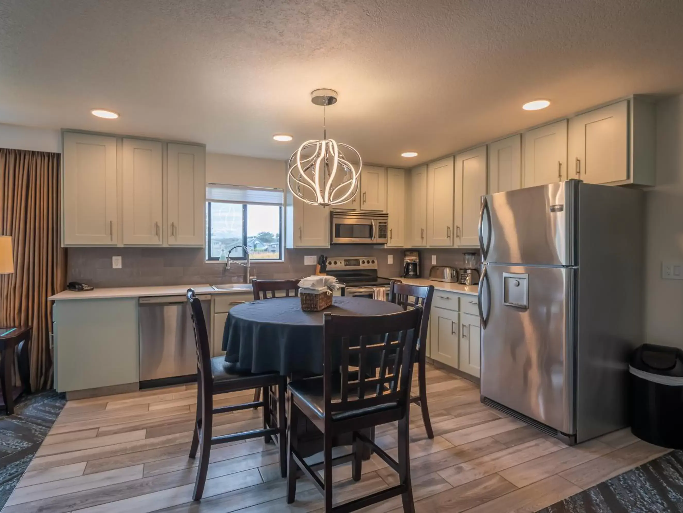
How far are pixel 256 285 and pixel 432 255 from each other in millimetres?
2601

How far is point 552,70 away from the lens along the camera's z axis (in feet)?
7.31

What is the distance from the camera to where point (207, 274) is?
13.4 ft

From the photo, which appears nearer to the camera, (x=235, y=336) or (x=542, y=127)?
(x=235, y=336)

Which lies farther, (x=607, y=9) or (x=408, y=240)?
(x=408, y=240)

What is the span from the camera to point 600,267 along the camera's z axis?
8.24 ft

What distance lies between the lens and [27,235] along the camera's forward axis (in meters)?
3.33

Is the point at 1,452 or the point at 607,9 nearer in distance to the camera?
the point at 607,9

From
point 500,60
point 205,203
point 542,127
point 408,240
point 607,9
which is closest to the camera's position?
point 607,9

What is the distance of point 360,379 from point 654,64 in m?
2.37

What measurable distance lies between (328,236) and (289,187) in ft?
5.65

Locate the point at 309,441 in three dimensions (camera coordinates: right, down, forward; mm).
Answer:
(-183, 1056, 2179)

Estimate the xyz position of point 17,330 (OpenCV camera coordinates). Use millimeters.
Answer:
(-2583, 587, 3006)

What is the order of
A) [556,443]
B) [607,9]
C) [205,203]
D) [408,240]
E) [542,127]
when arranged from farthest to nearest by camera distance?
1. [408,240]
2. [205,203]
3. [542,127]
4. [556,443]
5. [607,9]

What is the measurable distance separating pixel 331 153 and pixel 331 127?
94 centimetres

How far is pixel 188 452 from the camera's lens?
7.60 ft

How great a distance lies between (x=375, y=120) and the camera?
10.0 ft

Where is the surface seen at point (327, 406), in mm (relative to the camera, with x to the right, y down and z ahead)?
(-58, 618, 1566)

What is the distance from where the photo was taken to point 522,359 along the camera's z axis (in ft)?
8.93

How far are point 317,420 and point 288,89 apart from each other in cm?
199

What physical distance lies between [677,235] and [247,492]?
3.11 m

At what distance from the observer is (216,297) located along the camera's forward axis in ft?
11.7

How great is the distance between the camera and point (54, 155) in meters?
3.43
